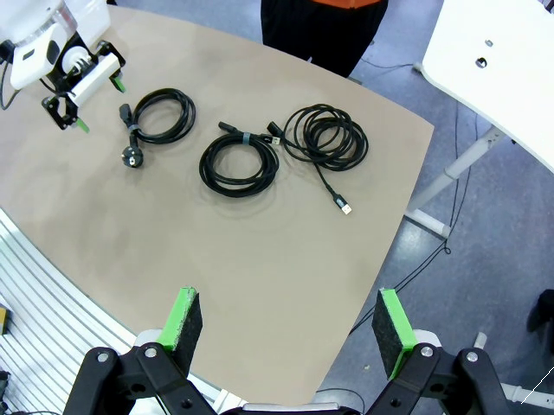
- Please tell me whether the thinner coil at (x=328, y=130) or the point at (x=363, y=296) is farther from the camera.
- The thinner coil at (x=328, y=130).
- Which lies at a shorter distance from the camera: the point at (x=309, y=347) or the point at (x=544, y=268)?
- The point at (x=309, y=347).
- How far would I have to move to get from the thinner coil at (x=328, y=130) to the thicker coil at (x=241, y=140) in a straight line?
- 6.3 inches.
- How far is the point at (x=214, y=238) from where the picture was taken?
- 19.1 inches.
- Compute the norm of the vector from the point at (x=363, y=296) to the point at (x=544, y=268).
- 68.0 inches.
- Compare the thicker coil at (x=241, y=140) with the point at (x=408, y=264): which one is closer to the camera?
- The thicker coil at (x=241, y=140).
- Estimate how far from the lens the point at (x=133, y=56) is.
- 23.7 inches.
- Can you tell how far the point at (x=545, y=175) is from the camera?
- 60.8 inches.
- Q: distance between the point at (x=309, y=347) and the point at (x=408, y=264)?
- 43.1 inches.
